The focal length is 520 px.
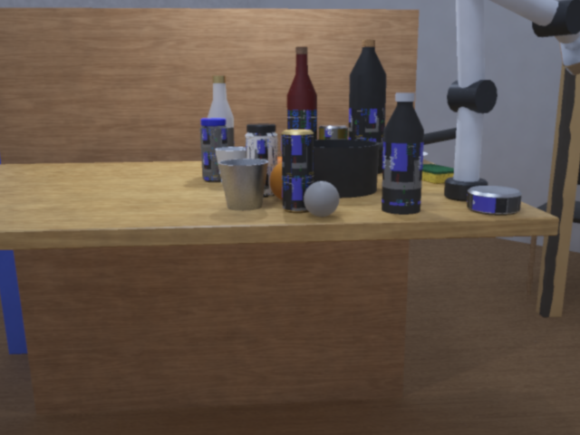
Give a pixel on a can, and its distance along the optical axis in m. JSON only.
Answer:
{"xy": [296, 169], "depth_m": 0.840}

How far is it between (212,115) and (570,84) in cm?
177.0

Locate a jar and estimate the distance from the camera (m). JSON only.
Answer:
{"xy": [209, 143], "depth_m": 1.130}

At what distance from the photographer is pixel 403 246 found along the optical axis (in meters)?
1.73

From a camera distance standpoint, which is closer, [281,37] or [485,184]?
[485,184]

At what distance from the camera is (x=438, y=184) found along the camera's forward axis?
43.56 inches

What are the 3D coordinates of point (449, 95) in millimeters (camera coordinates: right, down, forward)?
(288, -219, 927)

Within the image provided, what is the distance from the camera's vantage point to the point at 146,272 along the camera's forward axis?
1713mm

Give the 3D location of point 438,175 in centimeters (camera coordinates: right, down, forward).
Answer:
(31.7, -9.0, 110.5)

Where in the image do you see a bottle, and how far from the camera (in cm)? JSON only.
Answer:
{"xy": [367, 98], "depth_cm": 119.9}

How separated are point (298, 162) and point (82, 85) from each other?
101.1 centimetres

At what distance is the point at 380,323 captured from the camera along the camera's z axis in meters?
1.80

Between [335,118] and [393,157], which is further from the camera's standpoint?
[335,118]

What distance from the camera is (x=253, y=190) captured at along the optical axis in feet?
2.87

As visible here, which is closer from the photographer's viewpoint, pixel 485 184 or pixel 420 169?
pixel 420 169

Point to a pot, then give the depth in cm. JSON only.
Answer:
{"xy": [356, 162], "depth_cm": 96.5}

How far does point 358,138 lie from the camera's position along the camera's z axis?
1228 mm

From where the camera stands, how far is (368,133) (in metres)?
1.22

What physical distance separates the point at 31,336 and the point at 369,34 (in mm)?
1459

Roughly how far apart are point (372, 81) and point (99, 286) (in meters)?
1.11

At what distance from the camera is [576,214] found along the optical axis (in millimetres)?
2585
